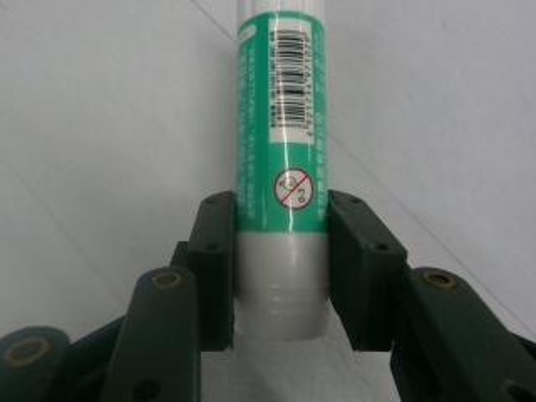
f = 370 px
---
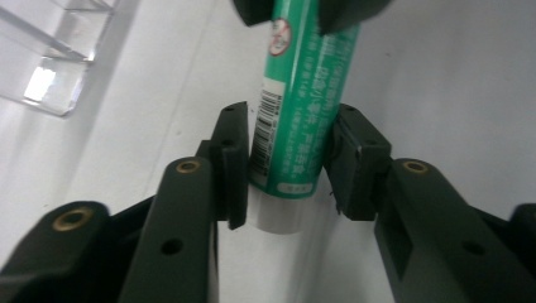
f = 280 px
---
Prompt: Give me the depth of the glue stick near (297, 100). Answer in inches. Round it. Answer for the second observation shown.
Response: The camera is 3 inches from the glue stick near (297, 100).

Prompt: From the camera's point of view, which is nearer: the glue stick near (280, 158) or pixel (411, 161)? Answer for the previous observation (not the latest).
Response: The glue stick near (280, 158), it seems.

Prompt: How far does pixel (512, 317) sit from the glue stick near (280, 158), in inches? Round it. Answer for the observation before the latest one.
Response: Roughly 4 inches.

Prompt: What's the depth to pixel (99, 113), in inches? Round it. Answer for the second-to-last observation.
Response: Looks like 5 inches.

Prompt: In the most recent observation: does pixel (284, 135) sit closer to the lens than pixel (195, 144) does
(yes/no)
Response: yes

